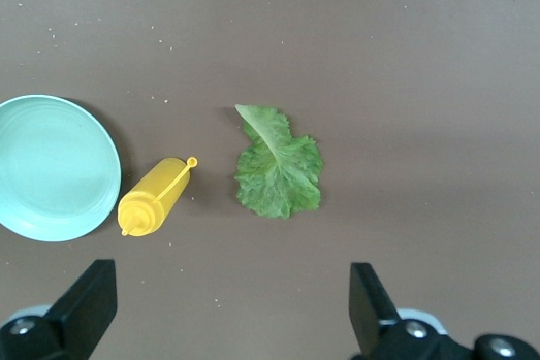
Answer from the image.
<question>To grab the leaf seen at [279, 170], do I steer left or right?</question>
<answer>right</answer>
<question>How far left/right must the TCP travel to sit in line with the yellow squeeze bottle seen at [144, 207], in mm?</question>
<answer>103 left</answer>
<question>From this vantage point, how far off is the leaf seen at [279, 170], in mm? Just the number.</question>
<answer>522</answer>
<question>Advance the TCP 120 millimetres along its approach direction: would it remain short of the yellow squeeze bottle seen at [144, 207]?</question>
<answer>Yes.</answer>
